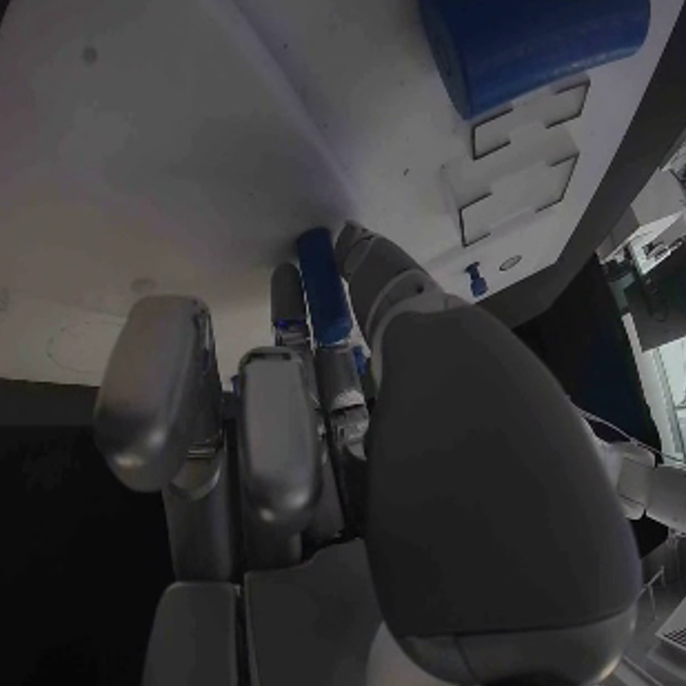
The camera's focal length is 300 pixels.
Question: What's the z-distance of the spot at <263, 212> from the camera? Answer in a sentence.
Answer: I'd estimate 10.3 cm.

Question: Please report the distance between the lens and the spot at <422, 132>. Tell me briefly.
Answer: Roughly 10.5 cm.

Question: Let me know the depth of the spot at <349, 200>. Answer in a sentence.
Answer: Its depth is about 11.6 cm.

Question: Is the gap between the camera and the spot at <365, 176> smaller than 24 cm? (yes/no)
Answer: Yes

